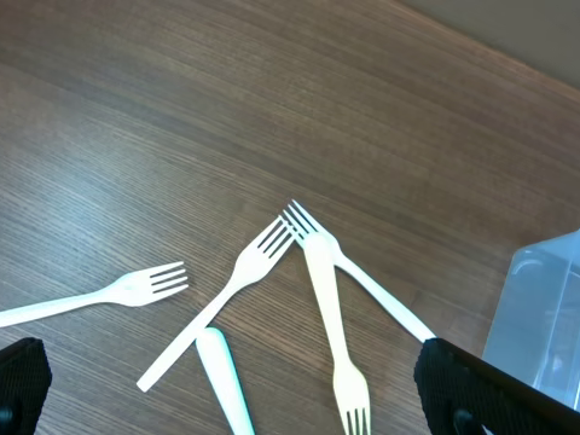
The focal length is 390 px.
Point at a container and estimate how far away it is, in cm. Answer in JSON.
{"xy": [554, 344], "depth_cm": 26.1}
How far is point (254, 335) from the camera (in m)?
0.310
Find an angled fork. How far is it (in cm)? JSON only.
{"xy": [145, 285], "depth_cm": 30.9}
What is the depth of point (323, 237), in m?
0.330
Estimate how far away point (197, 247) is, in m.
0.326
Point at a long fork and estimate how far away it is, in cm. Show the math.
Position in the image: (261, 254)
Opposite edges: (141, 375), (286, 231)
Size in the image = sqrt((286 - 141)^2 + (375 - 231)^2) = 204 px
Physical size: about 16.2 cm
Depth = focal length * physical size / size in the image = 390 * 16.2 / 204 = 31.0 cm
